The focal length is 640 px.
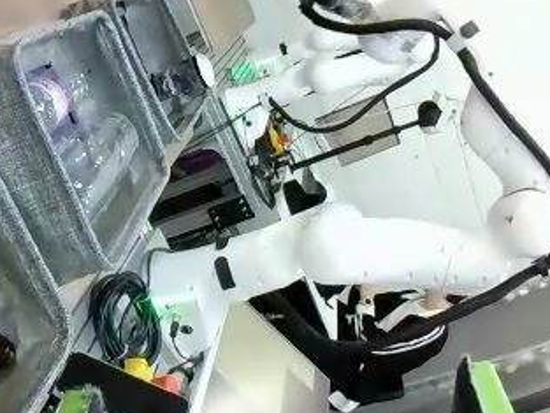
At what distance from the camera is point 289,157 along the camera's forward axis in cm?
237.3

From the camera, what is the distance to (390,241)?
3.174 ft

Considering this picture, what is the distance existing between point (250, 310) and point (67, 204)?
0.88 meters

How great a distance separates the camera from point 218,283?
3.500 feet

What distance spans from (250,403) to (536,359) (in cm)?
292.8

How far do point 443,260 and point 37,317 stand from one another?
649mm

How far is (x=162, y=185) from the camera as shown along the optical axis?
738mm

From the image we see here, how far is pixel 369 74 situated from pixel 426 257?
1.18 m

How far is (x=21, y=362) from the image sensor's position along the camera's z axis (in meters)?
0.46

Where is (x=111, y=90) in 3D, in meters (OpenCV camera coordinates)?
(-0.198, -0.144, 0.756)

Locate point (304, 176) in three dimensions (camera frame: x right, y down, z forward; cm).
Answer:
(11.9, -11.6, 248.5)

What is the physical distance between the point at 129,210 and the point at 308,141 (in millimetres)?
2140

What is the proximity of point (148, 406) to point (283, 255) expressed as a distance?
38.3 centimetres

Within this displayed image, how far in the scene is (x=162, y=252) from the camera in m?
1.14

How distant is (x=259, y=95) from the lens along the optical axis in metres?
2.08

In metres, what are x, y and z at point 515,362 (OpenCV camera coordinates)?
(1.472, 0.914, 3.587)

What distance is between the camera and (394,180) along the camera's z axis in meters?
3.74

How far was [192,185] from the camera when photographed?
251.3cm
